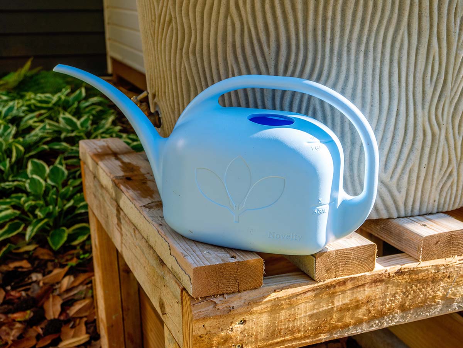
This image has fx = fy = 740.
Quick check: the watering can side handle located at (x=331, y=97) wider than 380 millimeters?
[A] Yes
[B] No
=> [B] No
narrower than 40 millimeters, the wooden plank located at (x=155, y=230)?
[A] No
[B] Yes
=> [A] No
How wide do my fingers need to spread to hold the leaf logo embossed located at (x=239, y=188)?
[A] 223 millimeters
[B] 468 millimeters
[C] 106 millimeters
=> [C] 106 millimeters
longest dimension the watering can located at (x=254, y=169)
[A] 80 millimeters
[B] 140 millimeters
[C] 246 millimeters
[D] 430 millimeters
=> [D] 430 millimeters
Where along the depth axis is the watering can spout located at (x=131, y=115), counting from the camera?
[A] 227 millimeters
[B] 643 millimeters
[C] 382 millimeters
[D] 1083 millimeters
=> [D] 1083 millimeters
